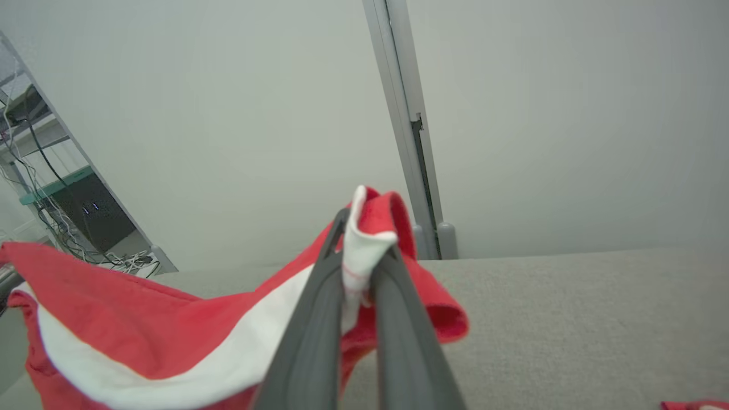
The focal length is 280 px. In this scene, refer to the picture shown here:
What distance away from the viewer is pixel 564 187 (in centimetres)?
54.1

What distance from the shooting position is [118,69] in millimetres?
687

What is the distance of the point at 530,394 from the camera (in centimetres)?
21.7

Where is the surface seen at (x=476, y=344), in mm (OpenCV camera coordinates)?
(109, 137, 266)

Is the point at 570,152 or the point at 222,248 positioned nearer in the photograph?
the point at 570,152

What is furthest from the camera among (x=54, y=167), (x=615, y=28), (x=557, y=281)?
(x=54, y=167)

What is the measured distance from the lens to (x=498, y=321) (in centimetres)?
28.2

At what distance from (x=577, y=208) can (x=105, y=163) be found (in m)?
1.331

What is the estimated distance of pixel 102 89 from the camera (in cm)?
73.7

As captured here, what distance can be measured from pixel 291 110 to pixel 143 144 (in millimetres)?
518

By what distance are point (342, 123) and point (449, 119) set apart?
22.0 centimetres

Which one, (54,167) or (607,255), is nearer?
(607,255)

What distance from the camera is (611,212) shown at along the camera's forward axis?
0.539 metres

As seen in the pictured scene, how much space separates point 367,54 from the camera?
0.518 meters

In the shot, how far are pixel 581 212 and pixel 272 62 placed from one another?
701mm

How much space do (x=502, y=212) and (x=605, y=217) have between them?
0.193m

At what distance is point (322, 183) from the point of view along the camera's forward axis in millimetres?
687

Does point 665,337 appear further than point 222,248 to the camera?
No

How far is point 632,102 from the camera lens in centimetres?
44.5

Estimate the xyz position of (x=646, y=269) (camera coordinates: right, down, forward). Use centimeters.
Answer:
(31.1, 7.5, 29.5)

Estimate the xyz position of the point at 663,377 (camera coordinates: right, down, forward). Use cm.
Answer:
(23.2, 13.7, 20.0)

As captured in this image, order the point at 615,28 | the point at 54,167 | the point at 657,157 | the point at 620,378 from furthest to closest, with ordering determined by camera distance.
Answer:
the point at 54,167 → the point at 657,157 → the point at 615,28 → the point at 620,378

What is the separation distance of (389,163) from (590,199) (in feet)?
1.332
